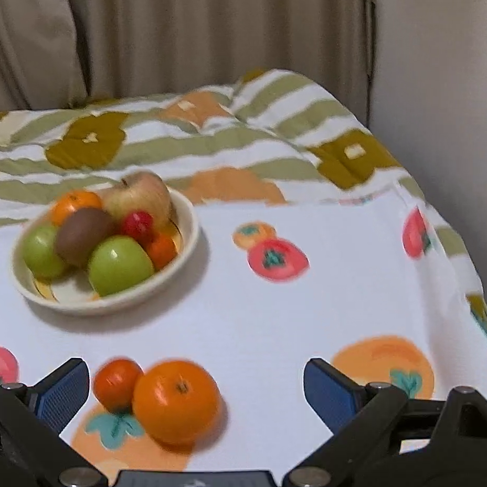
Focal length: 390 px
Query: Using clock directions with 12 straight ahead, is the small red fruit at pixel x=136, y=224 nearer 9 o'clock or 3 o'clock for someone behind the camera facing the same way?
Result: 9 o'clock
Query: From the middle of the image, which direction, right or left, should a sideways sweep go so that it reaches the border having never met the small red fruit at pixel x=136, y=224?
Result: right
Query: Should a rope on the green apple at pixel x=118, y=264 be pulled rightwards to centre it in the frame?
Result: yes
Query: To drag the white bowl at pixel x=109, y=305 toward the middle of the image, which side of it do you hold, right or left?
Result: right
Query: Facing the same way as the lens, would the green apple be off to your left or right?
Result: left
